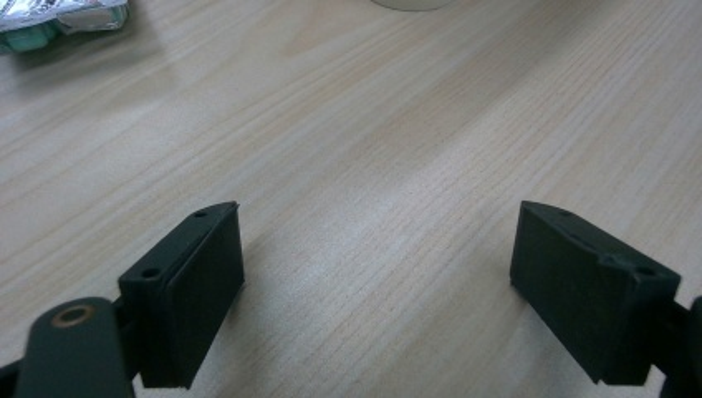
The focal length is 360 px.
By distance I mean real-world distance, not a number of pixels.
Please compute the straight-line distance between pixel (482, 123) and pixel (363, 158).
Just about 4.7cm.
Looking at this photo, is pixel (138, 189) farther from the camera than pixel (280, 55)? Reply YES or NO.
NO.
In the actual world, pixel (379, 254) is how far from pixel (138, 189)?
approx 8.1cm
